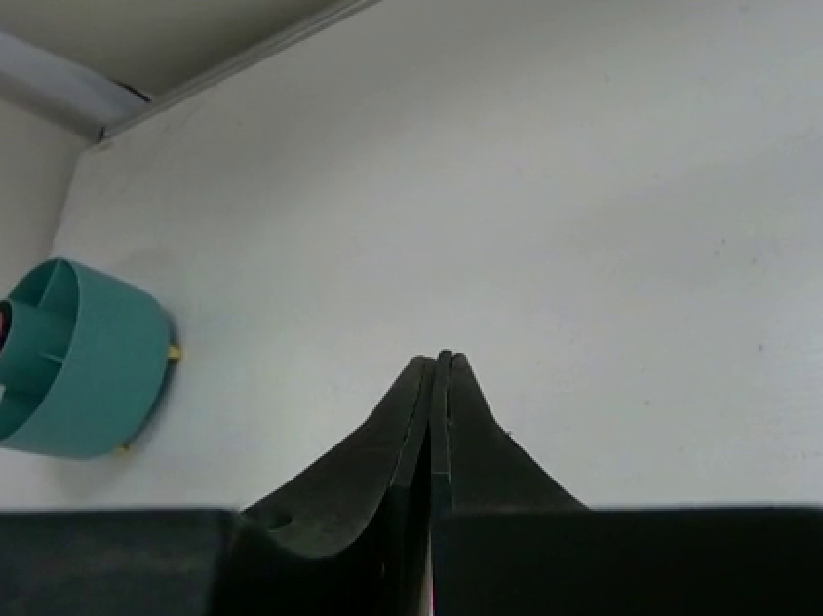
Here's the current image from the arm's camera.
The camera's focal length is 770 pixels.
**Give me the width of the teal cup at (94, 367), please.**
It's about 11.3 centimetres across.

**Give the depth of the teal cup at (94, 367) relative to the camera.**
Estimated at 54.3 centimetres.

